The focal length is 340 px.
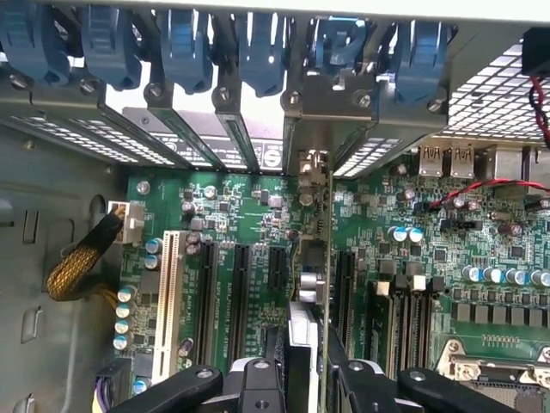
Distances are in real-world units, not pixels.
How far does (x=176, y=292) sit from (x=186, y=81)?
137mm

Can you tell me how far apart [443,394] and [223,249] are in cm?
14.2

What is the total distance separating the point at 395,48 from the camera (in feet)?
0.290

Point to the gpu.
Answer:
[310, 285]

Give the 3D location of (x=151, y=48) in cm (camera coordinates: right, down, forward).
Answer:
(-3.4, -4.5, 9.4)

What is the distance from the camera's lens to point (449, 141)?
179 mm

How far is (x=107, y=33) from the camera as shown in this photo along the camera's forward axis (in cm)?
8.4

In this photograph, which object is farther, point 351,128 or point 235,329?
point 235,329

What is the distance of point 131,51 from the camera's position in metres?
0.090

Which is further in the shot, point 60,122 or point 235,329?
point 235,329

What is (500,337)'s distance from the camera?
20.0cm

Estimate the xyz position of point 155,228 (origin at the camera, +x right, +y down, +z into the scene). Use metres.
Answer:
(-0.073, 0.011, 0.208)

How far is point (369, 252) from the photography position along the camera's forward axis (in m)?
0.205

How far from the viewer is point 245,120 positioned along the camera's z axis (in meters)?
0.108

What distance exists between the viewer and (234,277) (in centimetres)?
20.2

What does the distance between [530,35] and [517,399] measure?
209 millimetres

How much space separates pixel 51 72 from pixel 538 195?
23.4 centimetres
